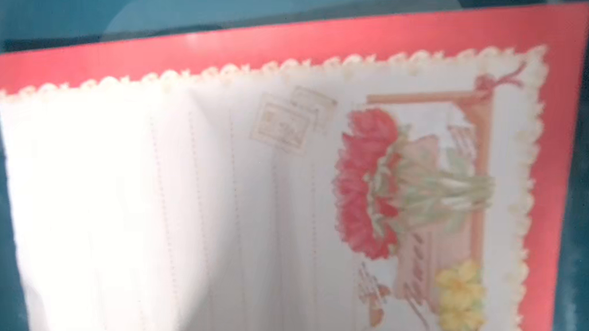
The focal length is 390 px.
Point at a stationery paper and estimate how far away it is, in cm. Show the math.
Pixel: (287, 198)
Endpoints: (24, 287), (558, 254)
Span in pixels = sqrt((558 - 24)^2 + (287 - 254)^2) = 535 px
True span ≈ 12.2 cm
Depth = focal length * true span / span in pixels = 390 * 12.2 / 535 = 8.9 cm
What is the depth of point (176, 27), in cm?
8.0
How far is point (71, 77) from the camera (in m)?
0.082
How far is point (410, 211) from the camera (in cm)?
8.3
